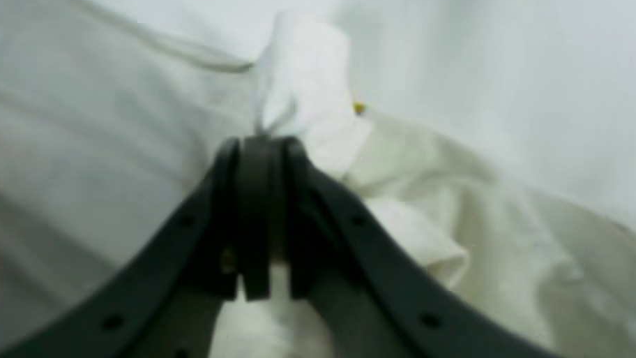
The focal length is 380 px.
**Question:** Is the distance from the camera to the point at [356, 210] smaller than the distance from the camera to the point at [578, 68]?
**Answer:** yep

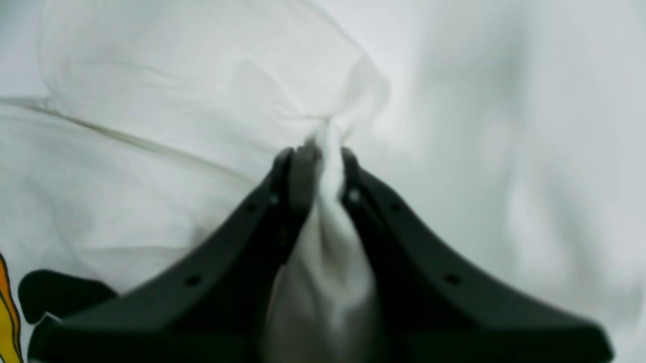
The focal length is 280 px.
**Question:** Is the distance from the camera to the point at [444, 258] smaller than the distance from the camera to the point at [149, 341]?
**Answer:** nope

